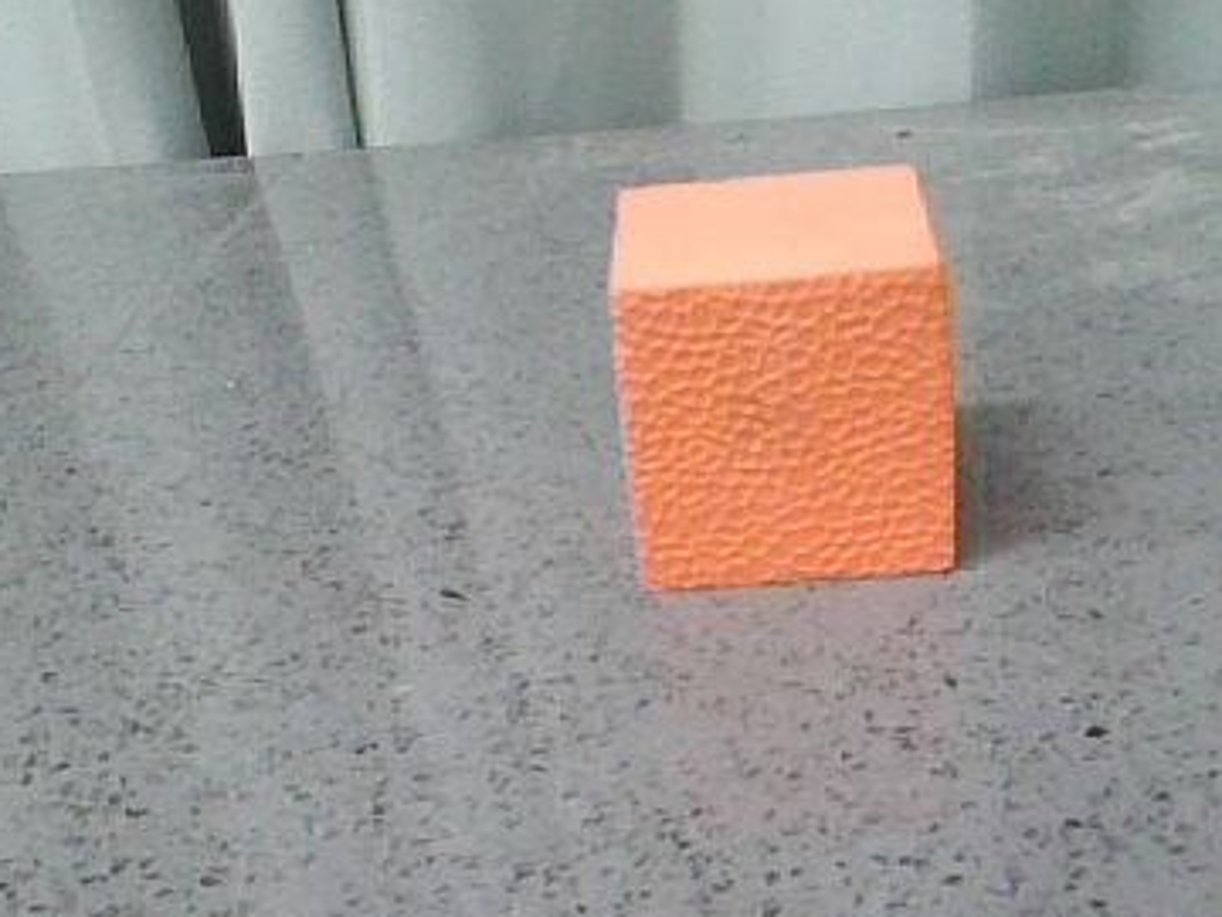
For my lab report, what is the width of the orange cube?
a: 12 cm
b: 6 cm
b
Determine the length of the orange cube.
a: 8 cm
b: 12 cm
a
